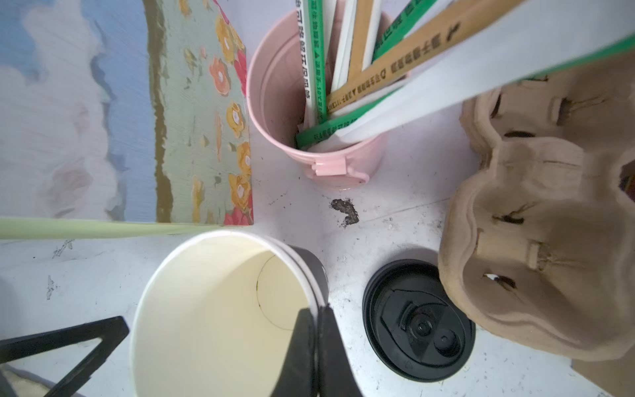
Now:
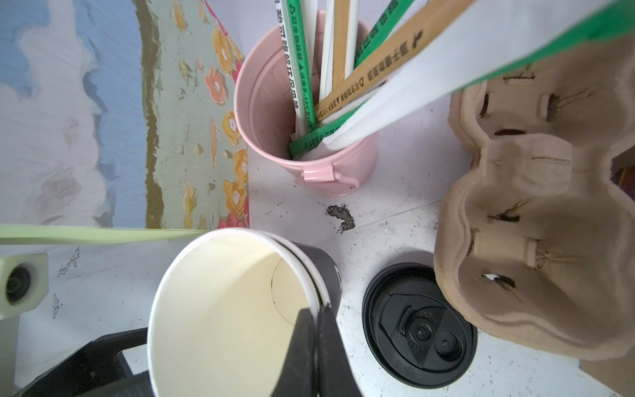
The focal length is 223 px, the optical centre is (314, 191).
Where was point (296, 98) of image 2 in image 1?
[308, 88]
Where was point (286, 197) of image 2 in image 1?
[290, 188]
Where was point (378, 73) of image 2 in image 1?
[404, 65]
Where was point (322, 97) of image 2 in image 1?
[335, 88]
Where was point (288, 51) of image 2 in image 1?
[304, 37]
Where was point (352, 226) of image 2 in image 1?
[356, 221]
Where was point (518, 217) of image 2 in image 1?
[522, 220]
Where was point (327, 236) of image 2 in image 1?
[330, 230]
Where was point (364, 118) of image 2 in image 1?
[387, 112]
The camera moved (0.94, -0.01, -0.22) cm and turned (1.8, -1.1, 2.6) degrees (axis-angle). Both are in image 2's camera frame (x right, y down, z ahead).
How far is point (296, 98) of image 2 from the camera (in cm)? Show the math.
Match in image 1: (308, 88)
Lens distortion: small
Corrected for the turn = (308, 88) rotated by (-1.8, 1.1, -2.6) degrees = (308, 97)
Disparity in x = 308 − 296 = 12 px
Pixels from centre = 308 − 314 = -6 px
Depth = (focal length × move right − pixels from centre × move ahead) ÷ disparity = (223 × 0.94 − (-6) × (-0.22)) ÷ 12 = (209.62 − 1.32) ÷ 12 = 208.3 ÷ 12 = 17.4 cm
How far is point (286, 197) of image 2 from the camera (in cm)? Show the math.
Match in image 1: (290, 188)
Lens distortion: small
Corrected for the turn = (290, 188) rotated by (-1.8, 1.1, -2.6) degrees = (294, 196)
Disparity in x = 294 − 286 = 8 px, too small to triangulate
Depth by eye ≈ 24.6 cm
